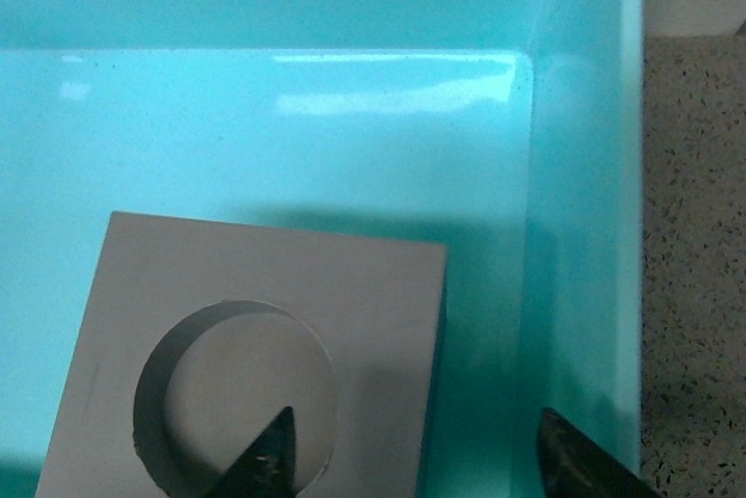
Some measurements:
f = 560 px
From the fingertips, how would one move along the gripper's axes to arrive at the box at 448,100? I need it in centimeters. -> 2.8 right, then 2.4 up, then 16.4 forward
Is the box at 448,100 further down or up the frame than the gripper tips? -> up
